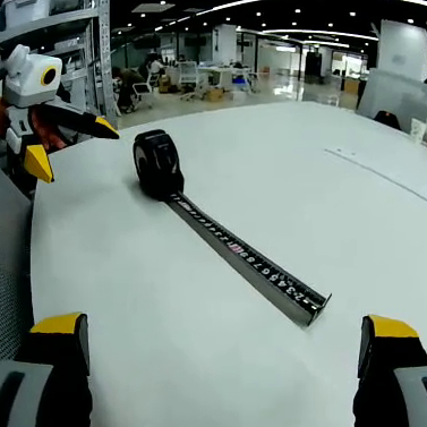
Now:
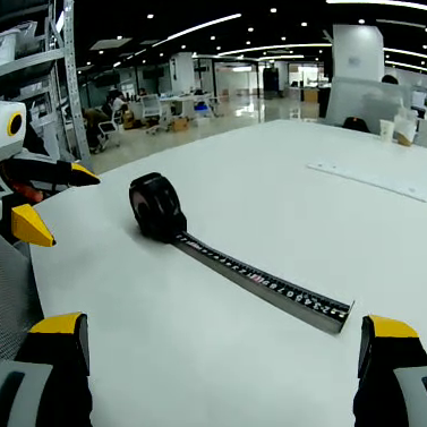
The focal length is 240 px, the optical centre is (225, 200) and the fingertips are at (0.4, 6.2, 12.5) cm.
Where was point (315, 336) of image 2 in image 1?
[282, 323]
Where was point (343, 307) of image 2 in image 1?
[318, 298]
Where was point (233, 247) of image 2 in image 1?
[225, 215]
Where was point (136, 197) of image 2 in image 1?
[138, 151]
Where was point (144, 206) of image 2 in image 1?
[143, 161]
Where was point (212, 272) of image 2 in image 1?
[196, 235]
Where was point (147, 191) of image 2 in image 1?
[147, 146]
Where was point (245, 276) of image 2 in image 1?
[225, 245]
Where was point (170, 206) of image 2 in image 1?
[167, 163]
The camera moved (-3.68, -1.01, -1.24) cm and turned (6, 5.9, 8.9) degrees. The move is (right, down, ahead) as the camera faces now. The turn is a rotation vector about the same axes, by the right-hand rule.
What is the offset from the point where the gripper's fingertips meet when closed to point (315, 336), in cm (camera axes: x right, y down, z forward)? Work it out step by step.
In image 1: (282, 323)
Lens distortion: too large to triangulate
Depth by eye ≈ 18.1 cm
Right of the camera ≈ 8.1 cm
Down from the camera ≈ 12.3 cm
From the fingertips = (right, down, depth) − fingertips = (8.1, 12.3, 18.1) − (0.4, 6.2, 12.5) = (7.7, 6.1, 5.6) cm
If I closed now, would that point be between the fingertips? no
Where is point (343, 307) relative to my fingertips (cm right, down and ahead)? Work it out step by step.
In image 1: (318, 298)
Lens distortion: too large to triangulate
Depth by eye ≈ 18.8 cm
Right of the camera ≈ 10.9 cm
Down from the camera ≈ 9.9 cm
From the fingertips = (right, down, depth) − fingertips = (10.9, 9.9, 18.8) − (0.4, 6.2, 12.5) = (10.5, 3.7, 6.3) cm
If I closed now, would that point be between the fingertips? no
